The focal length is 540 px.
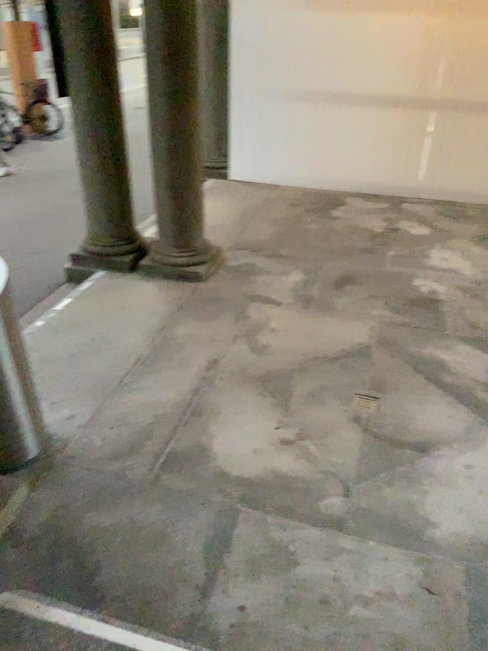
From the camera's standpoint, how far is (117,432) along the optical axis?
3.00m

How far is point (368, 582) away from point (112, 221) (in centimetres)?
364

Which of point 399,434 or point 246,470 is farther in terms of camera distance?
point 399,434

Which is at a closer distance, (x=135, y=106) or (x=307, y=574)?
(x=307, y=574)

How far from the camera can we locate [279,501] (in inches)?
103

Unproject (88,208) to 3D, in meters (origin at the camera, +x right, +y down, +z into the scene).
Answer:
(-1.34, -0.96, 4.68)

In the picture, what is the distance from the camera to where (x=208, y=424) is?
121 inches

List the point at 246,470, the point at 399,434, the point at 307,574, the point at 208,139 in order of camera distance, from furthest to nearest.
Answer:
the point at 208,139 > the point at 399,434 > the point at 246,470 > the point at 307,574

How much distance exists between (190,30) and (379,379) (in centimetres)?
279

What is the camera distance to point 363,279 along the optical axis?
468cm

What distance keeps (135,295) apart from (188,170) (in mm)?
1092

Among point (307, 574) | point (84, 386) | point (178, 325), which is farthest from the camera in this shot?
point (178, 325)

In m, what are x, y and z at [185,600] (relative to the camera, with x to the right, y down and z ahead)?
(-0.23, 1.13, 2.16)

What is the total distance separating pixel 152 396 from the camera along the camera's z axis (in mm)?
3275

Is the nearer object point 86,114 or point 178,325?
point 178,325

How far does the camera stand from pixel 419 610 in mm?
2150

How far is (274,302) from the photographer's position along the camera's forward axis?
431cm

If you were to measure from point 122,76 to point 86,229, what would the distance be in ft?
4.29

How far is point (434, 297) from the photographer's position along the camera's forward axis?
4410 mm

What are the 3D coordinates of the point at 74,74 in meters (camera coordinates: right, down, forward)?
(-1.31, -1.90, 4.18)

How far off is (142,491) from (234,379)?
1.02 meters

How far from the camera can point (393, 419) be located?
3.13 metres

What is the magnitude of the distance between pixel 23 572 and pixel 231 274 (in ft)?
9.70
